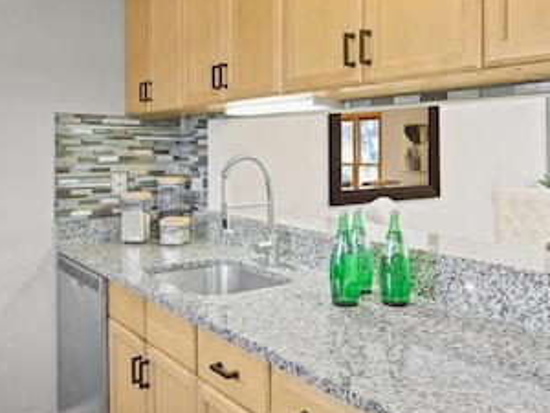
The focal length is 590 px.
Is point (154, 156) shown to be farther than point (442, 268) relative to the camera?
Yes

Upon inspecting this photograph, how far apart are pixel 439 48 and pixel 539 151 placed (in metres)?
0.45

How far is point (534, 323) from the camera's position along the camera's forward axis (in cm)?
149

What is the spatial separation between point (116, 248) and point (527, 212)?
180cm

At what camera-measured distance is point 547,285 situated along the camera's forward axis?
147 cm

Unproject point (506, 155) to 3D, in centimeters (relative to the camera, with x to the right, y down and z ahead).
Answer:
(66, -15, 169)

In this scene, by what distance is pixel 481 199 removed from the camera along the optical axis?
5.81ft

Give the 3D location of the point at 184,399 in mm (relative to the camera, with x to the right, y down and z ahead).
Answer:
(-274, 574, 1798)

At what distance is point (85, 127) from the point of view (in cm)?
284

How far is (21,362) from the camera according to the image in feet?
8.94

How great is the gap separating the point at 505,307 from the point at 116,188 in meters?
2.02

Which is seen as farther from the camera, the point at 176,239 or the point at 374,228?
the point at 176,239

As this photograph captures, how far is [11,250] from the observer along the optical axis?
8.75 feet

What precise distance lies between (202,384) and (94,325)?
86 cm

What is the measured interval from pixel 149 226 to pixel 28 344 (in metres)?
0.77

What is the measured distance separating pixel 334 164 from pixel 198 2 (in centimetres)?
84

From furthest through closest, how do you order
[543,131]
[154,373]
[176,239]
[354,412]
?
[176,239] > [154,373] > [543,131] > [354,412]

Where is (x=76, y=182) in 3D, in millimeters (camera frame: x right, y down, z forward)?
(-964, -119, 2836)

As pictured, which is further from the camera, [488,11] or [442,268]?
[442,268]

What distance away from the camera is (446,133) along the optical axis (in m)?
1.92

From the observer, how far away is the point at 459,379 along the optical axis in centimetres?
119

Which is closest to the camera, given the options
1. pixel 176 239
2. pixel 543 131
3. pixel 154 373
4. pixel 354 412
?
pixel 354 412

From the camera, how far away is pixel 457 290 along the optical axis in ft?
5.50
